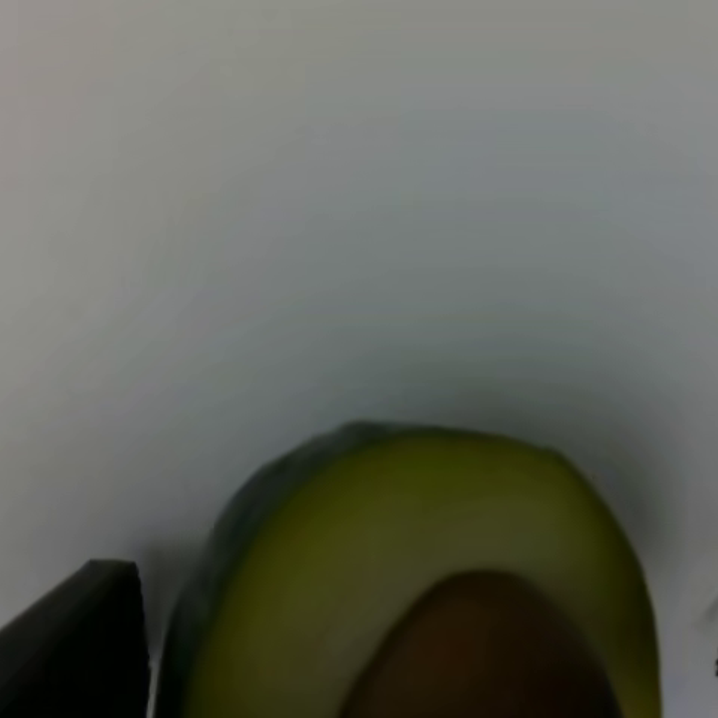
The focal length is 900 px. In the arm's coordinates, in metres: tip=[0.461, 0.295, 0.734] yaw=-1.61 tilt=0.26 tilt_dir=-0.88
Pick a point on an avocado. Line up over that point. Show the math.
Avocado: pixel (416, 555)
Spot straight below the gripper: (433, 586)
Error right in the image ≈ -0.007 m
Error up in the image ≈ 0.015 m
Image right, in the arm's axes = (cos(yaw), sin(yaw)) = (cos(-1.61), sin(-1.61)) = (-0.039, -0.999)
Image up, in the arm's axes = (-sin(yaw), cos(yaw)) = (0.999, -0.039)
Move = error right × image right + error up × image up = -0.007 × (-0.039, -0.999) + 0.015 × (0.999, -0.039) = (0.015, 0.006) m
New position = tip + move = (0.461, 0.295) + (0.015, 0.006) = (0.476, 0.301) m
Distance to move = √(0.015² + 0.006²) = 0.016 m
Already lined up (within 0.02 m)? 0.016 < 0.02, so yes
